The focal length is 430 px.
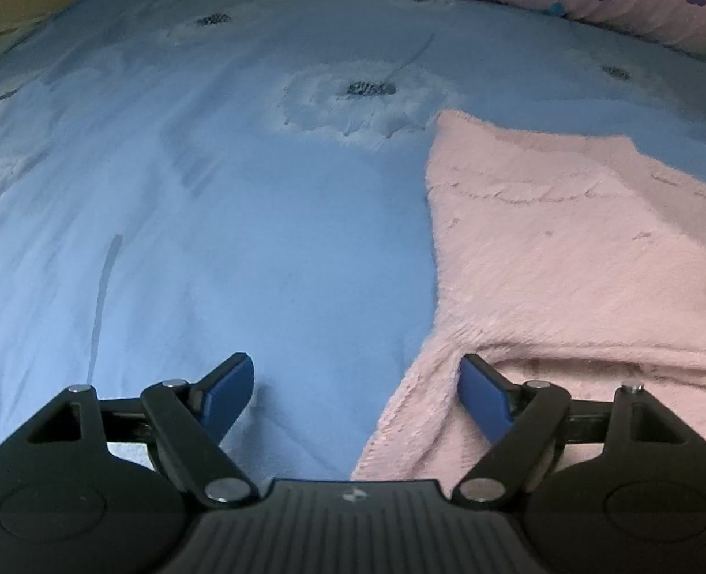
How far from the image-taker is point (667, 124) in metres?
0.339

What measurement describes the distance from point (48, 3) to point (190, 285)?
96.1cm

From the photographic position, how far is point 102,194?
276 millimetres

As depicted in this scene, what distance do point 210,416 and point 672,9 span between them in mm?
857

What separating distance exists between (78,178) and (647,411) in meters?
0.376

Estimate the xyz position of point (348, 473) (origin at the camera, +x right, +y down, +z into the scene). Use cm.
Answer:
(-0.2, 7.1, 15.5)

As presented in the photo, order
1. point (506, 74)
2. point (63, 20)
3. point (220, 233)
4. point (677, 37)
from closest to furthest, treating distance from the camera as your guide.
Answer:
point (220, 233), point (506, 74), point (677, 37), point (63, 20)

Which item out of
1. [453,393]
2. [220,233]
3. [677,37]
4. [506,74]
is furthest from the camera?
[677,37]

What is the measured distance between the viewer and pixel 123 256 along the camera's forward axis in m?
0.235

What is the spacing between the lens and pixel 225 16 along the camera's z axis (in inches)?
22.57

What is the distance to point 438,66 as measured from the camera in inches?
16.06

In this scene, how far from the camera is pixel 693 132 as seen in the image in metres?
0.335

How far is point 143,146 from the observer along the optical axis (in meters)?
0.315

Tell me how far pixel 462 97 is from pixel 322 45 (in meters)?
0.202

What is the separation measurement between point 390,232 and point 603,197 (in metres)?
0.120

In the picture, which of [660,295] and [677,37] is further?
[677,37]

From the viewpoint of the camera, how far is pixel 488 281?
0.188 meters

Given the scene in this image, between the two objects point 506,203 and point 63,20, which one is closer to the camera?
point 506,203

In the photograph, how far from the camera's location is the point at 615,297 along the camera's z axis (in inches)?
6.61

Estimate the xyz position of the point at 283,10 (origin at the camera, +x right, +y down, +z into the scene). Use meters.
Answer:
(-0.112, -0.439, 0.581)

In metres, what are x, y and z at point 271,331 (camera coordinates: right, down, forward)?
(-0.038, 0.021, 0.200)

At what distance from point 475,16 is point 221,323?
61.4 cm

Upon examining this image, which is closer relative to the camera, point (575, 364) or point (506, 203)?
point (575, 364)
